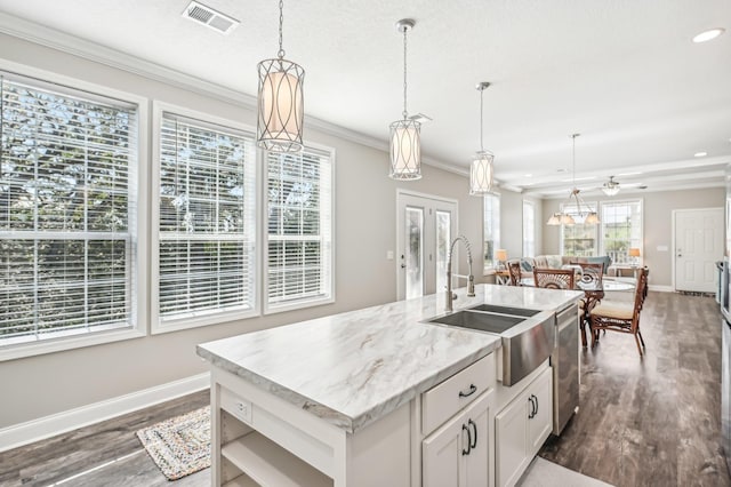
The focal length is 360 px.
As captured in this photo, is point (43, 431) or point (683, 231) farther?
point (683, 231)

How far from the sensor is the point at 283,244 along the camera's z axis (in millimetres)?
3729

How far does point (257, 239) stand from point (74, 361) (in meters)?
1.63

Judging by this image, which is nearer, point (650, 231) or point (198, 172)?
point (198, 172)

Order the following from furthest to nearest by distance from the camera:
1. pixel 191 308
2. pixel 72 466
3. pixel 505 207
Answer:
pixel 505 207 > pixel 191 308 > pixel 72 466

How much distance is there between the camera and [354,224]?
4461 mm

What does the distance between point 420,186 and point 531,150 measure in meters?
1.75

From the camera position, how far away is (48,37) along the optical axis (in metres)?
2.32

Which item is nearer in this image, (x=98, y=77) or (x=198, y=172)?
(x=98, y=77)

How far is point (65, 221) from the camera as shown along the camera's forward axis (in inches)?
96.0

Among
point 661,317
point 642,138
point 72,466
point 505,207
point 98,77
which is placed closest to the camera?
point 72,466

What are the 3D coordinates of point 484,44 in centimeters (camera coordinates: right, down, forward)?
(84, -140, 250)

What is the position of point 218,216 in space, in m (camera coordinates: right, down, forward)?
(-1.32, -0.24, 3.21)

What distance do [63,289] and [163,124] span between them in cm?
143

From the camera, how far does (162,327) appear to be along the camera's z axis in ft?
9.31

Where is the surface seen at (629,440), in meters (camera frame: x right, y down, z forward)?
(1.73, 1.29, 2.33)

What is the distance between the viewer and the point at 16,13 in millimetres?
2168

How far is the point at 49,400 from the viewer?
2373mm

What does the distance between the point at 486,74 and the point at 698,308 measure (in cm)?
694

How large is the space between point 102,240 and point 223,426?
192 centimetres

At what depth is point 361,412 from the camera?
929 mm

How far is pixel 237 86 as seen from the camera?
10.4 feet

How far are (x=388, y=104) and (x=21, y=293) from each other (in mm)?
3266
